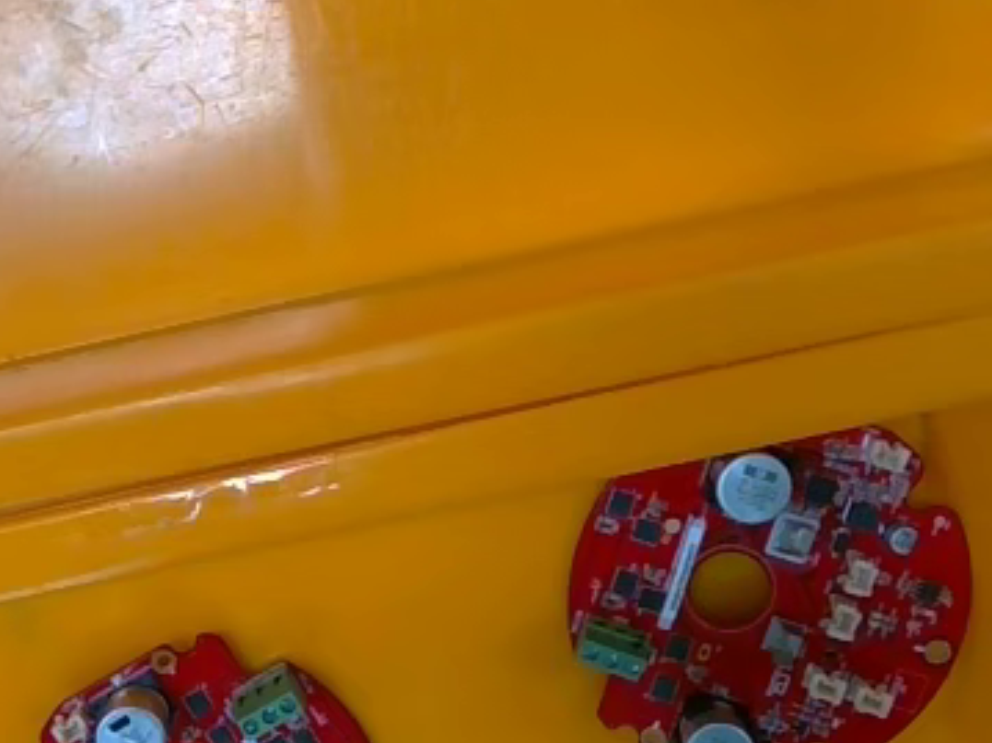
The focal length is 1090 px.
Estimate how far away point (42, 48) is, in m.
0.233
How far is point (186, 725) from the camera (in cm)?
27.0
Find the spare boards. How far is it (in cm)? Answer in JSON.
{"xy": [728, 597], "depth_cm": 26.1}
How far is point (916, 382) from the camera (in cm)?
18.5
